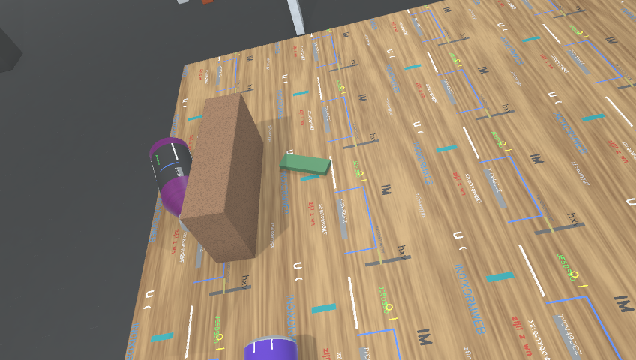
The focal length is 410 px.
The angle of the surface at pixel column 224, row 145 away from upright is 90°.
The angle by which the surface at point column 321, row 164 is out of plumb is 90°.
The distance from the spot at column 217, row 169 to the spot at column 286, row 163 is 0.137 m.
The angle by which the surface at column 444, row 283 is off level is 0°.
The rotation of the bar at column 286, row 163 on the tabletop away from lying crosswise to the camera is 21°.
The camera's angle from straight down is 41°.
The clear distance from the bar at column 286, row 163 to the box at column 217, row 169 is 0.028 m.
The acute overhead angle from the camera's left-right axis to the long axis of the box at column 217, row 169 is 88°.
